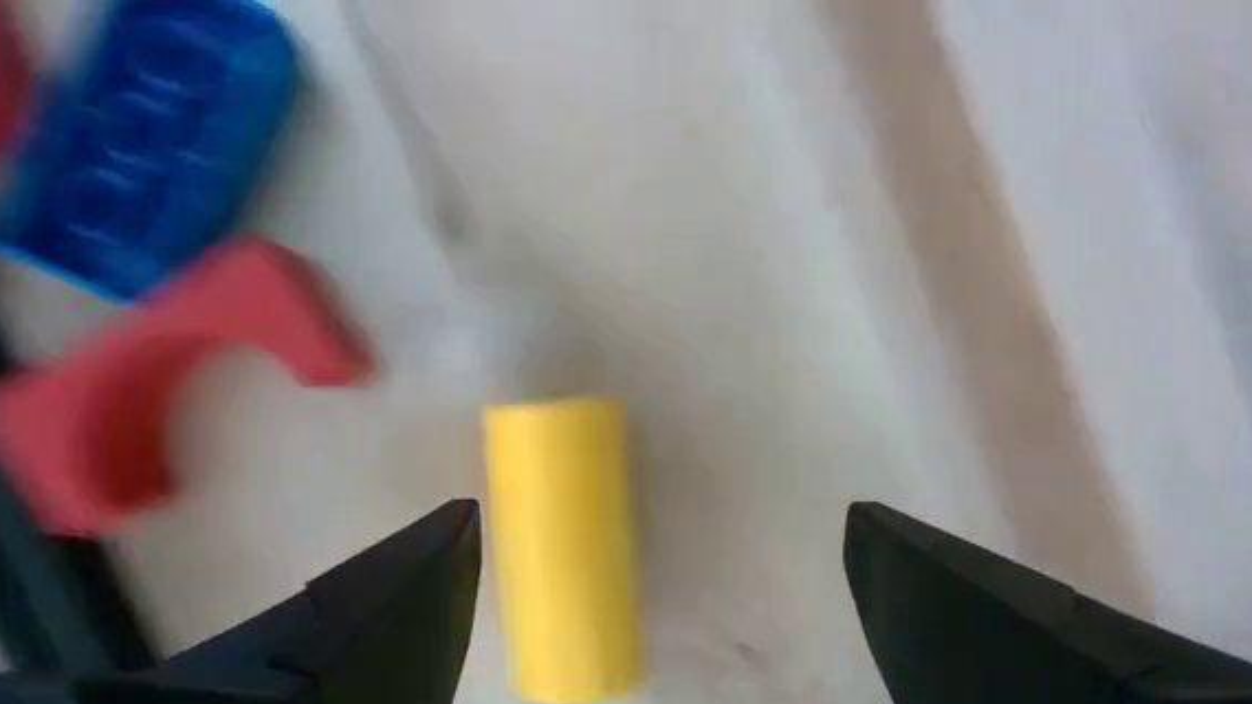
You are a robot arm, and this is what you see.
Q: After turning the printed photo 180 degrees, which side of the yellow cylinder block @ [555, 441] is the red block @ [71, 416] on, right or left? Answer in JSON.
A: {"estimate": "right"}
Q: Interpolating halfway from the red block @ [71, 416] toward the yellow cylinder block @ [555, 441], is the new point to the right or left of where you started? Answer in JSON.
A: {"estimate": "right"}
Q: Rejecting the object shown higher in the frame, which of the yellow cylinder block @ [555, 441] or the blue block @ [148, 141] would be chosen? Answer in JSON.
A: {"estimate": "the yellow cylinder block"}
